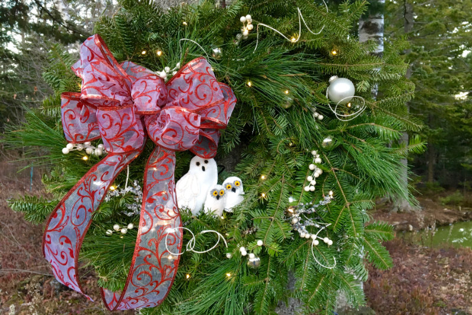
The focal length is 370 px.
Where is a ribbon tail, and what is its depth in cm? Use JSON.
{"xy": [152, 239], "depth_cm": 62.8}
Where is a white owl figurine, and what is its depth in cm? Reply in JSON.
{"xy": [196, 184], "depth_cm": 70.0}
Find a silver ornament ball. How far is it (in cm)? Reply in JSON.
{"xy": [340, 90], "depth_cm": 71.4}
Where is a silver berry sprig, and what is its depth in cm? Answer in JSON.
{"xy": [85, 147], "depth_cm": 68.7}
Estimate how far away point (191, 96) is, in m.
0.646
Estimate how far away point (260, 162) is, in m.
0.740
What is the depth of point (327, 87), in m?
0.743
